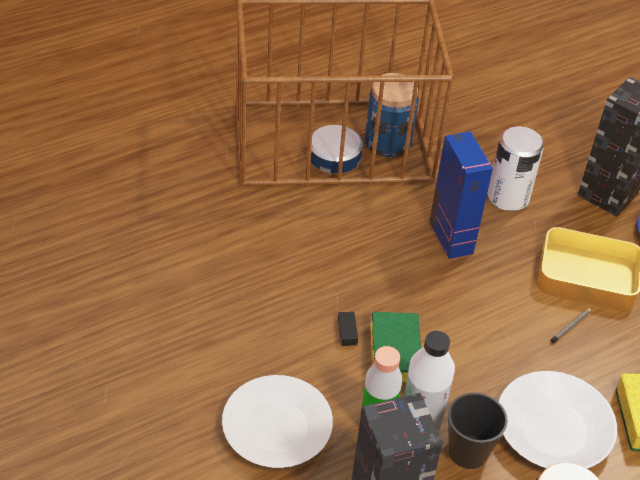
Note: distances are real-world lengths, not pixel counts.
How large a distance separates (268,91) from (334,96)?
12.0cm

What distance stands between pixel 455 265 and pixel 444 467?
0.35 metres

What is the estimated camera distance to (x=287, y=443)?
144.9 cm

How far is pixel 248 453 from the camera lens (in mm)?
1423

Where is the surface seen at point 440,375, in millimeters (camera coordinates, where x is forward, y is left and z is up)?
(1383, -145, -164)

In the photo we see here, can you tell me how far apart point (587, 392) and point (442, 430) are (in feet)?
0.66

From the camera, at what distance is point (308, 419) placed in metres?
1.48

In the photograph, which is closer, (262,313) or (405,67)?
(262,313)

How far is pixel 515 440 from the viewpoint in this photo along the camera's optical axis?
145.8 centimetres

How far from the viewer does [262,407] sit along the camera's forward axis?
148.5 centimetres

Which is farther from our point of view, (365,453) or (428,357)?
(428,357)

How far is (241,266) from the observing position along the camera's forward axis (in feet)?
5.43

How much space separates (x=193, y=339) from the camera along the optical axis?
1560 mm

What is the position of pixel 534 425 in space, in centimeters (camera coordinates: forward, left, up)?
(148.9, -27.9, -24.1)

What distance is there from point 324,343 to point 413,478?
12.95 inches

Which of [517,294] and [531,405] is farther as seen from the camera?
[517,294]

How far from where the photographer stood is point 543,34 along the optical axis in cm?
208.4
